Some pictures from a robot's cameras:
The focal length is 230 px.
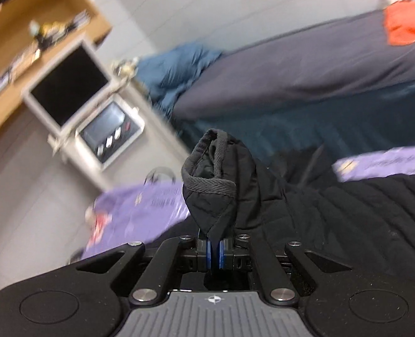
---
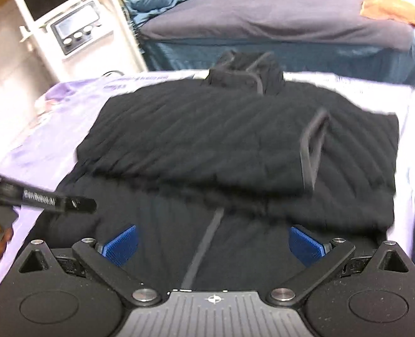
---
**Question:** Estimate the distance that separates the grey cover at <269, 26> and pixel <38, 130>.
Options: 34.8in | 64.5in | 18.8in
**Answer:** 34.8in

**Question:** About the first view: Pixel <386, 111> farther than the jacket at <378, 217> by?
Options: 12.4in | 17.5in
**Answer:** 12.4in

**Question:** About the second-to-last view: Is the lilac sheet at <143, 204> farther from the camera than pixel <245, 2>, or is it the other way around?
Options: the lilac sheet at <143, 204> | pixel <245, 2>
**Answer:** pixel <245, 2>

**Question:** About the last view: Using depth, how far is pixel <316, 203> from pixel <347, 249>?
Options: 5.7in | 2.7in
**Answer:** 5.7in

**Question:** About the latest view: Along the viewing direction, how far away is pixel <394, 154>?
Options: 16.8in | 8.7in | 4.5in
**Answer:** 8.7in

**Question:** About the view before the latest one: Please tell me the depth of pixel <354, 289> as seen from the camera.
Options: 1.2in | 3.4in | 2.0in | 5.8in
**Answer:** 2.0in

